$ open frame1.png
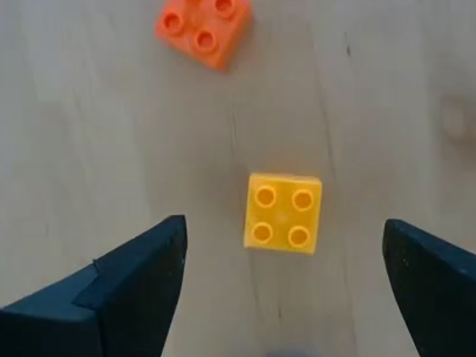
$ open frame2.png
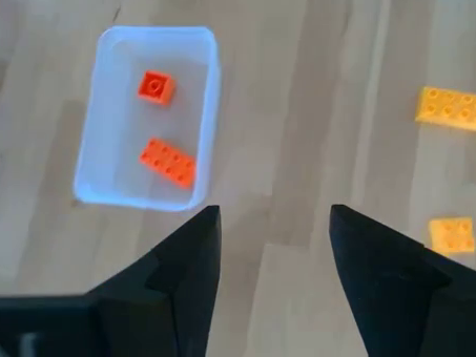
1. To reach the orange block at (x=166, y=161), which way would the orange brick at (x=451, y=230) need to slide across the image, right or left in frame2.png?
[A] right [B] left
B
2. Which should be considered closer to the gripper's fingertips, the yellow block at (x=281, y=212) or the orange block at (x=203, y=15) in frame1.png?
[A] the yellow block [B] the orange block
A
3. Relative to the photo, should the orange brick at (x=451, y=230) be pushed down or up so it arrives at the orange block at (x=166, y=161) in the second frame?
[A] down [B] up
B
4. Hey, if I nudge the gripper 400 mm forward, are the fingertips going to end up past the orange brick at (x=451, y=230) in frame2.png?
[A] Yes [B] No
A
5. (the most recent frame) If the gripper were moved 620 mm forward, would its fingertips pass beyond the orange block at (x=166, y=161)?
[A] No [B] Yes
B
